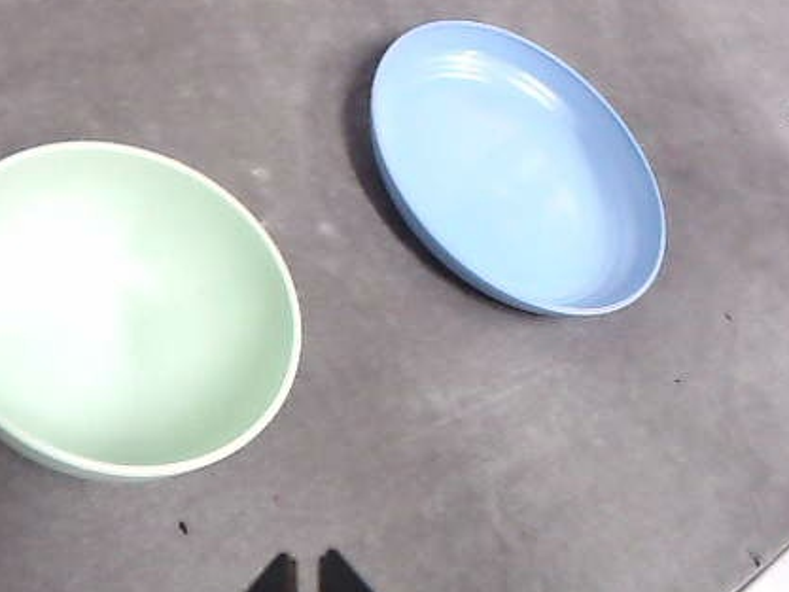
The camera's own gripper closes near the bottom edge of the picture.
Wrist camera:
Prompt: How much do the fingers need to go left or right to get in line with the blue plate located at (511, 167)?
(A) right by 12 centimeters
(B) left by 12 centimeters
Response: (A) right by 12 centimeters

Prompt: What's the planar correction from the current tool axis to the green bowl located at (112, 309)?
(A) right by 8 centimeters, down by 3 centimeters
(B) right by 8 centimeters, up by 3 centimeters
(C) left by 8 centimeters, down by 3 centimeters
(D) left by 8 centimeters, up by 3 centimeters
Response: (C) left by 8 centimeters, down by 3 centimeters

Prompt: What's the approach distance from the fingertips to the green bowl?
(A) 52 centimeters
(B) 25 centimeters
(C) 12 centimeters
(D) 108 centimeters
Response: (B) 25 centimeters

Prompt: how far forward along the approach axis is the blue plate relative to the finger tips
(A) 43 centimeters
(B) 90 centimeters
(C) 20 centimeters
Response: (A) 43 centimeters

